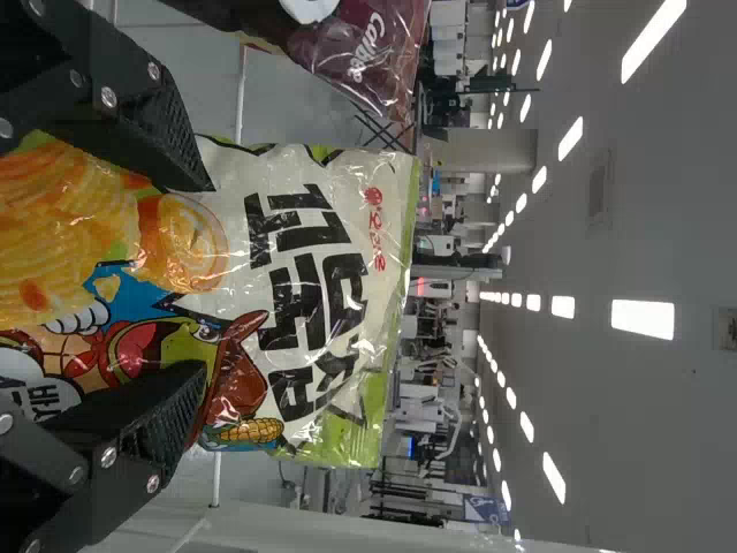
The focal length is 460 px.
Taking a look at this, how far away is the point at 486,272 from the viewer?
4143mm

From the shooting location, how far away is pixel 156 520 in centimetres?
22.0

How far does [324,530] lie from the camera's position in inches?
8.58

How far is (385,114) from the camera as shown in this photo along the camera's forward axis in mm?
224

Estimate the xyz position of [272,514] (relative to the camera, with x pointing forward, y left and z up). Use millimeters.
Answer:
(224, 50, -120)

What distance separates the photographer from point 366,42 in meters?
0.208

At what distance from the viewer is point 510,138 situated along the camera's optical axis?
6.133m

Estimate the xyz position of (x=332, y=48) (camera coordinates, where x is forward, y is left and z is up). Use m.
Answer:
(0.199, 0.018, 0.099)

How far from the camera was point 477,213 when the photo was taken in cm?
686.6

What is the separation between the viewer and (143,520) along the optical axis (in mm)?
220

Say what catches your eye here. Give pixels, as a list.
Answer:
- Gkobukchip bag [312,287]
